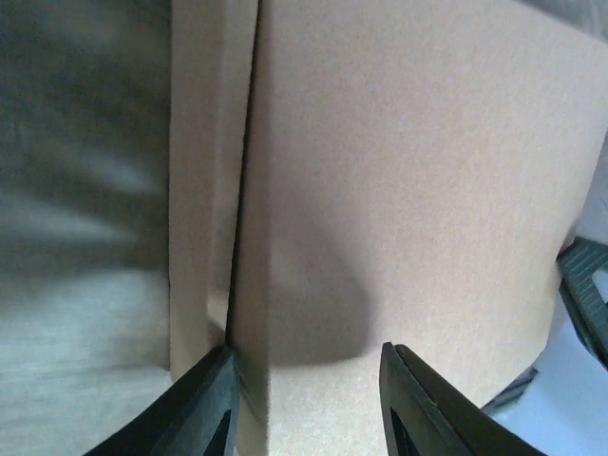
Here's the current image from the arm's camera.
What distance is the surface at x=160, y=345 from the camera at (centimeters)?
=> ~12.3 cm
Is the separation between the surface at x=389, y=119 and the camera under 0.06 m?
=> No
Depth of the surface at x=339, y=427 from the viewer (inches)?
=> ~4.1 in
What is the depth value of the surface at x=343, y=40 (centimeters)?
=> ~7.4 cm
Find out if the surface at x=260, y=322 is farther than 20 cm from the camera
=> No
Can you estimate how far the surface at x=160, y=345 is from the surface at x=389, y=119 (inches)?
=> ~4.0 in
